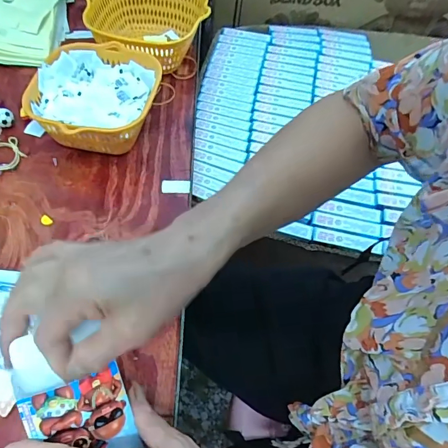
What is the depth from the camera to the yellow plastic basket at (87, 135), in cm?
45.7
